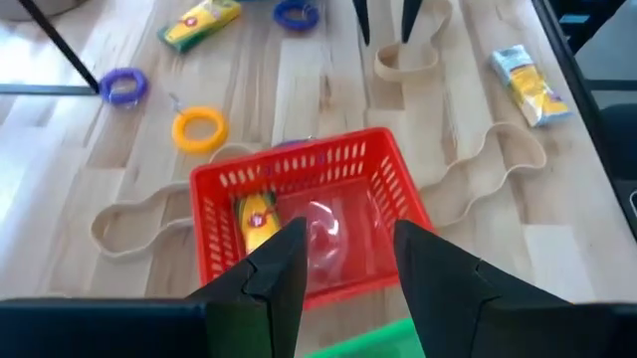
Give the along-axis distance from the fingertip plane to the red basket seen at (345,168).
166 mm from the fingertips.
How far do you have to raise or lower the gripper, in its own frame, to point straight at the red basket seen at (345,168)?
Go 28 mm down.
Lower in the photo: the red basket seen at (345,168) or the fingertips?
In the photo, the fingertips appear lower than the red basket seen at (345,168).
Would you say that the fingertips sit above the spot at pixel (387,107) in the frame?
No.
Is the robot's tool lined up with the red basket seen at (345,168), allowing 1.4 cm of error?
no
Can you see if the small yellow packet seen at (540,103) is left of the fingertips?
no
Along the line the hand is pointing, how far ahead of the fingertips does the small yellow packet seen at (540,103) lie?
Estimated 220 mm.
